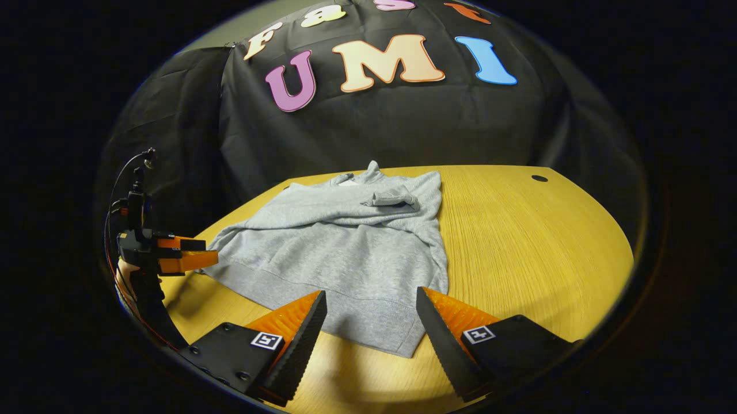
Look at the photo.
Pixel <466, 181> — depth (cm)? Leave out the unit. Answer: 42.8
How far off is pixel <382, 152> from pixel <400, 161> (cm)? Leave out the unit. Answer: 7.8
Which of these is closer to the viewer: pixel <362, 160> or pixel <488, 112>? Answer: pixel <488, 112>
